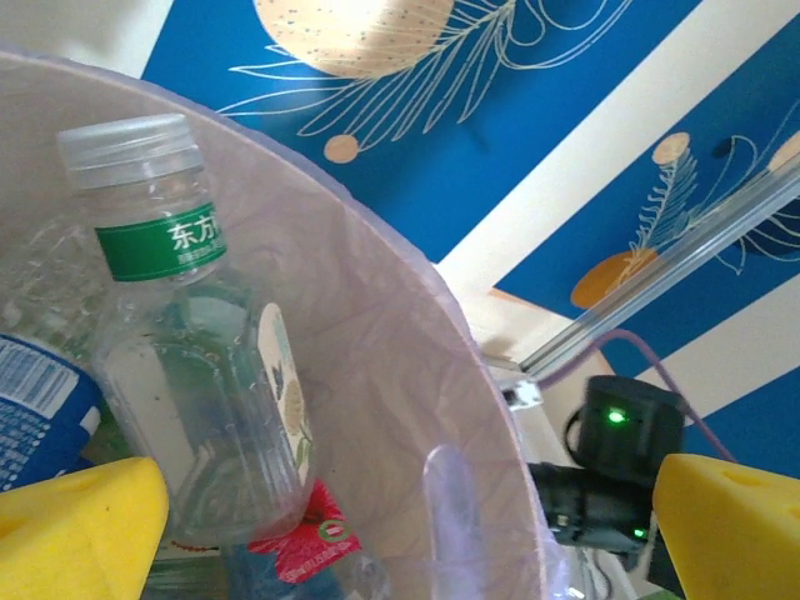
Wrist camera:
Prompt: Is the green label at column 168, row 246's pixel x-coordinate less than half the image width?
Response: yes

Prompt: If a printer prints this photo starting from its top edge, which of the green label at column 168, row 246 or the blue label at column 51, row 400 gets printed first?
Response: the green label

